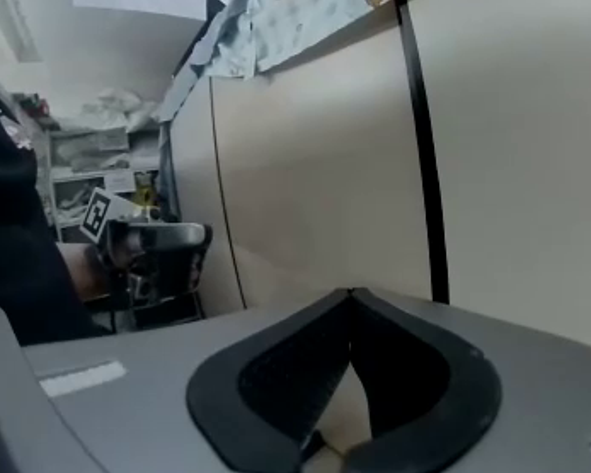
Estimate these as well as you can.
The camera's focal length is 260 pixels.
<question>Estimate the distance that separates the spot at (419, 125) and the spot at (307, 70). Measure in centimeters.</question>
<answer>About 29.9 centimeters</answer>
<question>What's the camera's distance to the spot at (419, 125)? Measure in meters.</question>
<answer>About 0.310 meters</answer>
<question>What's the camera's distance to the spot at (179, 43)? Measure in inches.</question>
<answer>About 74.4 inches</answer>
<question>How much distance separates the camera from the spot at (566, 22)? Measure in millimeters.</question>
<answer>About 110 millimeters</answer>
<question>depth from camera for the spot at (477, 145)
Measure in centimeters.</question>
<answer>About 25.2 centimeters</answer>
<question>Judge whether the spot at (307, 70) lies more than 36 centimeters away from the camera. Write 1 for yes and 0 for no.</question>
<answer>1</answer>
